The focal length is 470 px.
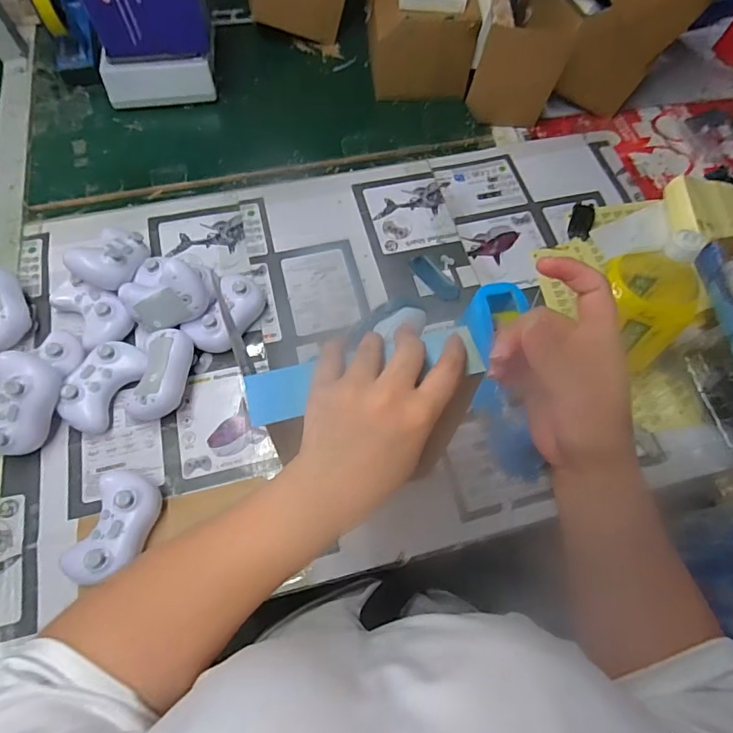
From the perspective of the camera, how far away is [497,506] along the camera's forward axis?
0.53 m

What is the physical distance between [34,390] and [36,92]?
0.65m

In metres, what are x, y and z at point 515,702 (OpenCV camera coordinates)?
(0.064, 0.144, 0.203)

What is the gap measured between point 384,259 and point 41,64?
2.498ft

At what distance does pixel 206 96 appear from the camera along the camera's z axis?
0.82 m

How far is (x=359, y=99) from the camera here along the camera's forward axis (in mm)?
842

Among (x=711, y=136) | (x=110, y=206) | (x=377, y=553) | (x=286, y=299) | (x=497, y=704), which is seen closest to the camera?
(x=497, y=704)

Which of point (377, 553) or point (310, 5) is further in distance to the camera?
point (310, 5)

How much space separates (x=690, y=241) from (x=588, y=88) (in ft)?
1.63

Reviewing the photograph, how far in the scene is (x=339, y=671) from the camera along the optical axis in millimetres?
226

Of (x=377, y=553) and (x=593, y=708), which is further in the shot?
(x=377, y=553)

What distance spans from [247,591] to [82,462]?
39.3cm

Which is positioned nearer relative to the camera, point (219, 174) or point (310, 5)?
point (219, 174)

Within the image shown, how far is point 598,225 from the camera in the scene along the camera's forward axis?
72.2 cm

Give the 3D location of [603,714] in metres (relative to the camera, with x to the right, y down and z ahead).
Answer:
(0.102, 0.150, 0.204)

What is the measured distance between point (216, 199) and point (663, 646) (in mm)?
748

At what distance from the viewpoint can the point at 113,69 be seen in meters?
0.77

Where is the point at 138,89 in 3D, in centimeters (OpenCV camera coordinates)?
(-38.2, -46.4, 79.1)

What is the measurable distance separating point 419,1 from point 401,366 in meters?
0.83

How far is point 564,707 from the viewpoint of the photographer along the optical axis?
199 mm

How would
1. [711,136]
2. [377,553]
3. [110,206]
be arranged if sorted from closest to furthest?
[377,553] < [110,206] < [711,136]

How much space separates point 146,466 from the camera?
0.55 metres

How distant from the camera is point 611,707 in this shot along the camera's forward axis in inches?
8.27
